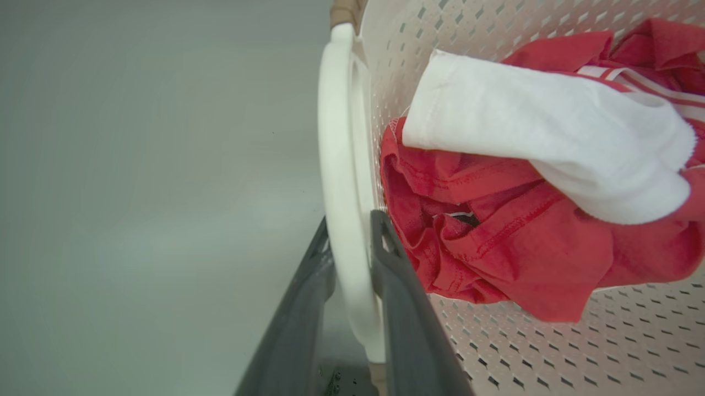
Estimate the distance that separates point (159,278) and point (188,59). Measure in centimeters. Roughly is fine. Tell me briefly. About 30 cm.
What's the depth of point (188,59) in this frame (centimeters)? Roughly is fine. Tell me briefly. Approximately 36 cm.
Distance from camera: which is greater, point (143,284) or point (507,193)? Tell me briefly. That's point (143,284).
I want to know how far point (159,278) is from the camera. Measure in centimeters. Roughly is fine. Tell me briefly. Its depth is about 35 cm.
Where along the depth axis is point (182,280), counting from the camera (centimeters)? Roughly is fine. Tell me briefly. 35 cm or so.
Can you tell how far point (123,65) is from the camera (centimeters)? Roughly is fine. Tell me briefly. Depth: 35 cm.
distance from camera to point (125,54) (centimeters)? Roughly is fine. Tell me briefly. Looks like 35 cm.
